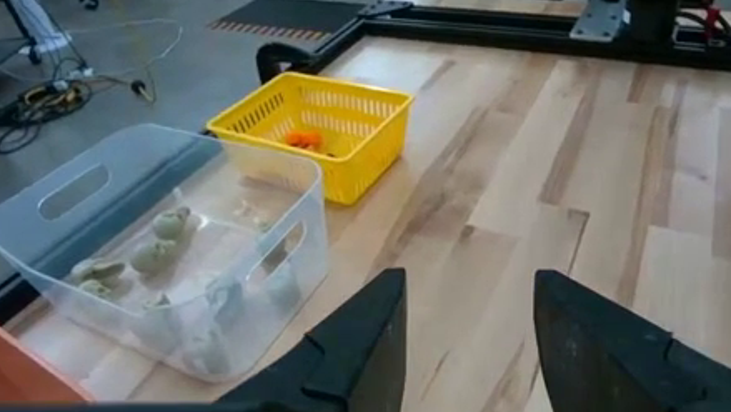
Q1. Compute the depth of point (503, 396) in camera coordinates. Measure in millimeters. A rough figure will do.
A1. 301 mm

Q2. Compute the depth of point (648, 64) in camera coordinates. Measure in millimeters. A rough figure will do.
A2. 573 mm

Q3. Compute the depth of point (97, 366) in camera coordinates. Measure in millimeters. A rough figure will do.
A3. 369 mm

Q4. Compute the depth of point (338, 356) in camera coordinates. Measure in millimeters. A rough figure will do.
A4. 70 mm

